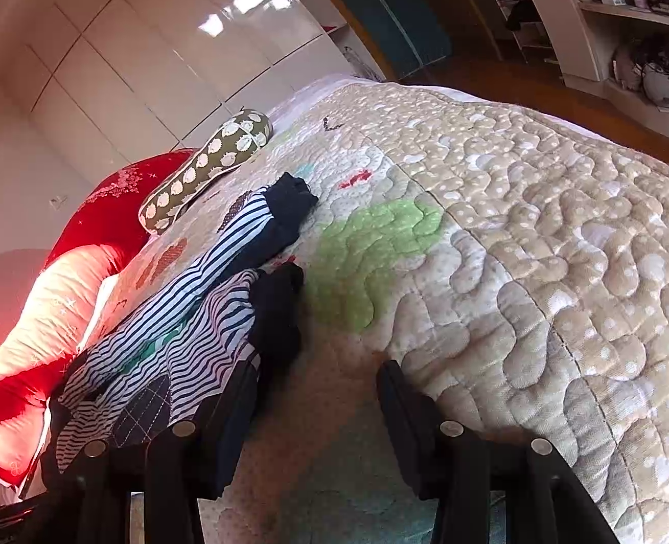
> Pixel [69, 145] vs the pants seen at [200, 313]: is the first one farther from the camera?
yes
> Guess how far pixel [285, 58] is from the lens. [m]
1.73 m
> Pixel [524, 243] and pixel [439, 56]: which of them is farther from the lens?
pixel [439, 56]
> I'm wondering how far the pants seen at [200, 313] is from pixel [55, 207]. [m]
2.37 m
> Estimate depth: pixel [165, 42]. [m]
1.47 m
> How far from pixel [285, 58] is pixel [524, 243]? [m]
2.18 m
> Depth of pixel [243, 392] from the viewer? [m]
0.10 m
> the depth at pixel [55, 207]? [m]
1.55 m
